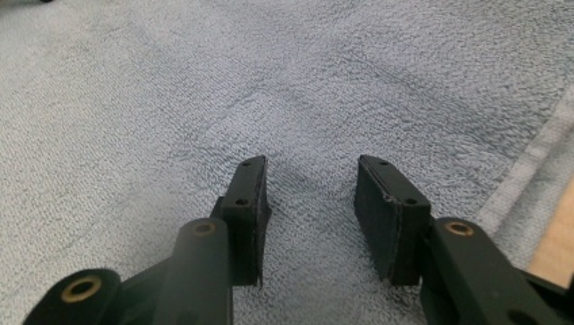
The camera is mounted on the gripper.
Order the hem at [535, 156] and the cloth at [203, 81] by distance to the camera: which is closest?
Closer: the hem
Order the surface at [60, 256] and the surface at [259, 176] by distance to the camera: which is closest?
Closer: the surface at [259, 176]
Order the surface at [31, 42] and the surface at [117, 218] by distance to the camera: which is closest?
Closer: the surface at [117, 218]
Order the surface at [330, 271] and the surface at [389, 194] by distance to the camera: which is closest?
Closer: the surface at [389, 194]
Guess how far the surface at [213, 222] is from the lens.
The surface at [213, 222] sits about 69 millimetres away.
